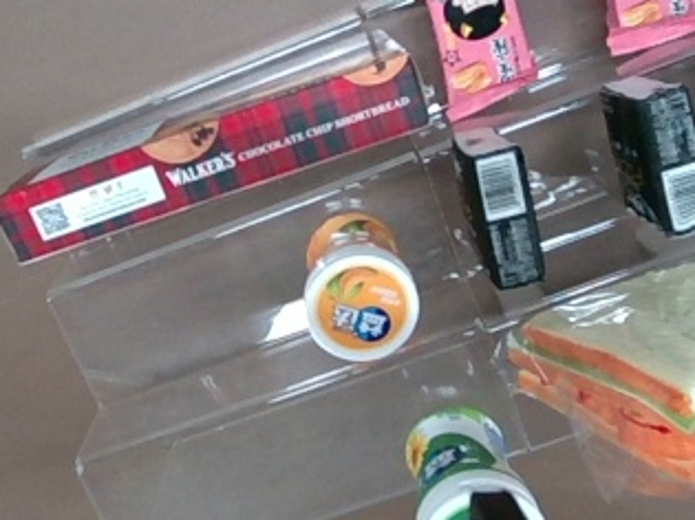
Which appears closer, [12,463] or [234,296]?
[234,296]

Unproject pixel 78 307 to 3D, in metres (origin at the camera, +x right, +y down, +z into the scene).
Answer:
(-0.186, 0.033, 0.578)

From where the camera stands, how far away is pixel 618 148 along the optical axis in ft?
1.504

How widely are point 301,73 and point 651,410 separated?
29.4cm

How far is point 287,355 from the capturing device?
574mm

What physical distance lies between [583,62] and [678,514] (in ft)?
1.126

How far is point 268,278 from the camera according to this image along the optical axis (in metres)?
0.575

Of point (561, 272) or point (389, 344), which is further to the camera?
point (561, 272)

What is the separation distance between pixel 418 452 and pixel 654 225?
6.82 inches

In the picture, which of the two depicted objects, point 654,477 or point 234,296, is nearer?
point 654,477

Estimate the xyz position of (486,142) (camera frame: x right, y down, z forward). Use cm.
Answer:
(7.0, -6.0, 43.4)

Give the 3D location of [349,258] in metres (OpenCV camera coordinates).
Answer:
(0.000, -0.001, 0.402)

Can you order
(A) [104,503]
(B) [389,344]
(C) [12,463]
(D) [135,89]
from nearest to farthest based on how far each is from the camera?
(B) [389,344], (A) [104,503], (D) [135,89], (C) [12,463]

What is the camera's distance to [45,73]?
0.533 m

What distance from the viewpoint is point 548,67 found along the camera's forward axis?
543 mm

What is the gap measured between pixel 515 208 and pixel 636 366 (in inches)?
4.21

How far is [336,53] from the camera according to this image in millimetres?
534

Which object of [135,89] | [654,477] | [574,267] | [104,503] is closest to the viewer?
[654,477]

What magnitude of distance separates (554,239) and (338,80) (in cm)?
21.2

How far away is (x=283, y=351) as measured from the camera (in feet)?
1.910

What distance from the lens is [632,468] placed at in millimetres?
376

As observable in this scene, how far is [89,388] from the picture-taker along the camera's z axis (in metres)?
0.602

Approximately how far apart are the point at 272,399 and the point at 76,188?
0.593ft
